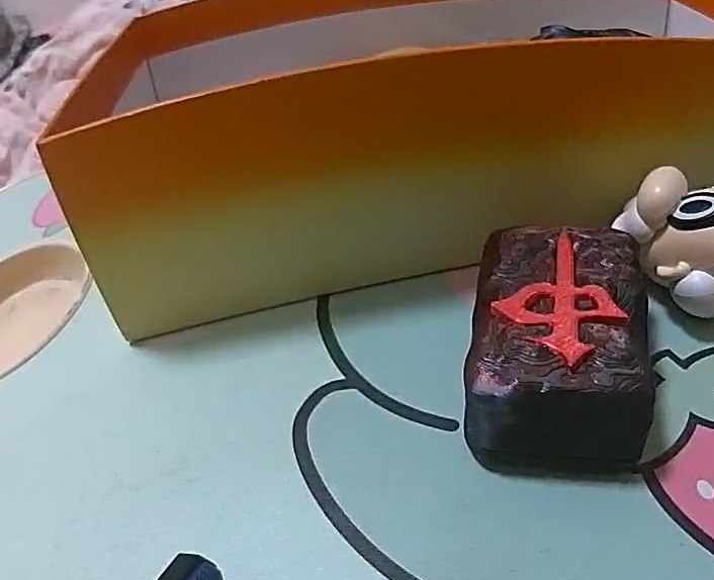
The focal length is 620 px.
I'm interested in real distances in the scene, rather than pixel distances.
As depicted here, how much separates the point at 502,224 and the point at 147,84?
0.16 meters

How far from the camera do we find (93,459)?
0.475 feet

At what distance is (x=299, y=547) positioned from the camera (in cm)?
11.8

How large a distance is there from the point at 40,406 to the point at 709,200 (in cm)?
18.9

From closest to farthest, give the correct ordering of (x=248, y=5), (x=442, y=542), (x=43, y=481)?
(x=442, y=542)
(x=43, y=481)
(x=248, y=5)

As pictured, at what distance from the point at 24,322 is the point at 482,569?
0.19 m

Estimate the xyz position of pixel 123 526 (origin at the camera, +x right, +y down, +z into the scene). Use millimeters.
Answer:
(-55, 51, 128)

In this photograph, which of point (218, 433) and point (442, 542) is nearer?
point (442, 542)

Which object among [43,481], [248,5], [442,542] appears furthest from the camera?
[248,5]

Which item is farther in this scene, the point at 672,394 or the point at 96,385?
the point at 96,385

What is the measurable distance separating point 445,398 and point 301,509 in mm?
42

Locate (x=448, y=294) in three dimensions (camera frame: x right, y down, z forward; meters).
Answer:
(0.025, 0.001, 0.170)

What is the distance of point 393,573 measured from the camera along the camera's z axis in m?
0.11

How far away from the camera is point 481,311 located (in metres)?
0.13

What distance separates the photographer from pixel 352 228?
16.2 centimetres

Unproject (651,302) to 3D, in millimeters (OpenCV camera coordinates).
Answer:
(79, 2, 156)

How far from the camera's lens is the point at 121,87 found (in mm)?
202

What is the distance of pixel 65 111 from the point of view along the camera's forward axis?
0.15 metres

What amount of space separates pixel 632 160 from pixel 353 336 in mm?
89

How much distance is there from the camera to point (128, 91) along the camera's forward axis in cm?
21.1

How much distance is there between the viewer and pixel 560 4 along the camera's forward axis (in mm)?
244

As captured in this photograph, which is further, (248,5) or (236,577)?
(248,5)

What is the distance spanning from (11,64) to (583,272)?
1.36 m
